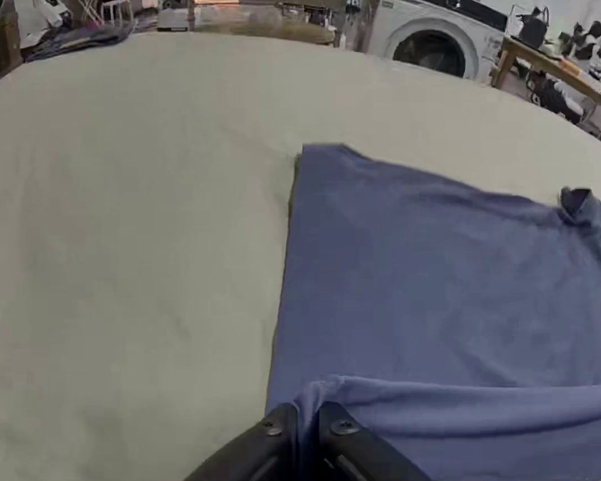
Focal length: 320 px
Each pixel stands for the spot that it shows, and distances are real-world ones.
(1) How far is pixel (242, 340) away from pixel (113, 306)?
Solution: 10.3 centimeters
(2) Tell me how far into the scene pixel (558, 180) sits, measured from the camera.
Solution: 48.8 centimeters
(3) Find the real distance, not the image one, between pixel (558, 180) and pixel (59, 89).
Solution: 96.9 centimeters
